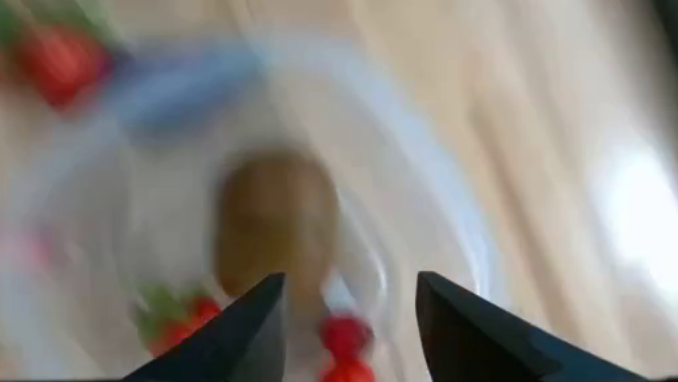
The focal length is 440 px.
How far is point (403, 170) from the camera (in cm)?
22.5
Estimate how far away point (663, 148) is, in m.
0.261
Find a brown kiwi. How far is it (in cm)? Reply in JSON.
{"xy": [275, 229], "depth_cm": 18.3}
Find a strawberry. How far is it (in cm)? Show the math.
Pixel: (182, 314)
Edges: (138, 331), (200, 285)
Span in the image = √((200 - 138)² + (331 - 285)²) = 77 px
Physical span ≈ 3.3 cm
Depth = focal length × physical span / span in the image = 440 × 3.3 / 77 = 18.9 cm
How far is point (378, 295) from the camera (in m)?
0.215
